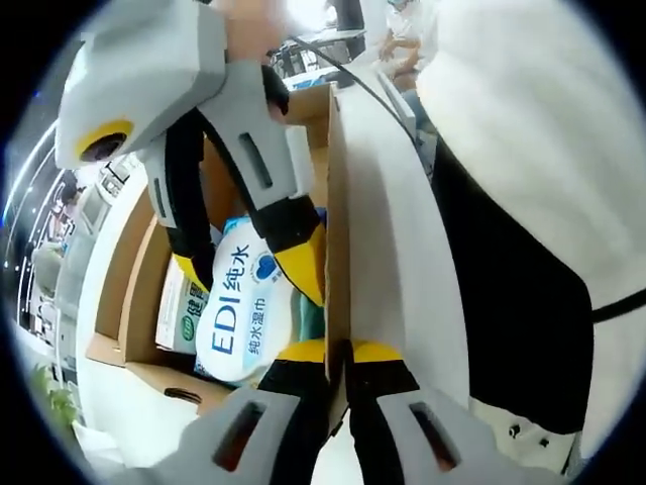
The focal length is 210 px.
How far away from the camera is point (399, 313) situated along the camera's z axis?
0.514 ft

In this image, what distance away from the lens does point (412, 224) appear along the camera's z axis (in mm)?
190

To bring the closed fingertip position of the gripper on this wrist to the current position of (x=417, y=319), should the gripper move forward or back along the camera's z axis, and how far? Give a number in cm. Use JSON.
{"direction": "forward", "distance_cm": 2.7}

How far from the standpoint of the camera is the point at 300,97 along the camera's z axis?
203 mm

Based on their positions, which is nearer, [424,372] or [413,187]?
[424,372]

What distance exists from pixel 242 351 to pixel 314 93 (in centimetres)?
25.6

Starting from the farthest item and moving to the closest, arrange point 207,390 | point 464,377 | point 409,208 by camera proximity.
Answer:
point 409,208 > point 464,377 > point 207,390

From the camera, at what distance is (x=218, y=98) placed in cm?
6.0

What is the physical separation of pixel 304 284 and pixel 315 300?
0.53 inches

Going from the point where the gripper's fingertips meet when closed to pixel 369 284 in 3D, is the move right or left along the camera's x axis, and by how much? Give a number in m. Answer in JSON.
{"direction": "right", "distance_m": 0.032}

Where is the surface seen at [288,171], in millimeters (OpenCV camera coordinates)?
(-18, -29, 79)

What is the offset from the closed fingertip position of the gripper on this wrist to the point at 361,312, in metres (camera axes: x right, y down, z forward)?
(0.024, 0.002, 0.039)

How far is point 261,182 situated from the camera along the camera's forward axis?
0.272ft

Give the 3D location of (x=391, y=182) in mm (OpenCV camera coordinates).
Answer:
(61, -69, 219)

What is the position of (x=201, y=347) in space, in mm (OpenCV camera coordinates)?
(-88, 66, 110)

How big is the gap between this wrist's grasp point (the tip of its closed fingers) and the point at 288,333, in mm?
29

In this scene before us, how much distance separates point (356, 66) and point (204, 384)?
743 mm

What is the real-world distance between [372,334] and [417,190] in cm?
14.9

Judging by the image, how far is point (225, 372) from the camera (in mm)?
100

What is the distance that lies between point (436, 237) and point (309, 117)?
0.201 meters

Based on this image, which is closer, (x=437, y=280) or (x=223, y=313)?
(x=223, y=313)

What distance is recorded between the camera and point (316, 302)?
116 mm

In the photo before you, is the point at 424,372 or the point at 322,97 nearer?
the point at 424,372

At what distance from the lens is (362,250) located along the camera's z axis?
19.0 cm

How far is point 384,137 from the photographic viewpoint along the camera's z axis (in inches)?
10.17

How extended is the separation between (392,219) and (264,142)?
15.0 centimetres

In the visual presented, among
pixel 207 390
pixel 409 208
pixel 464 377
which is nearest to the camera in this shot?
pixel 207 390
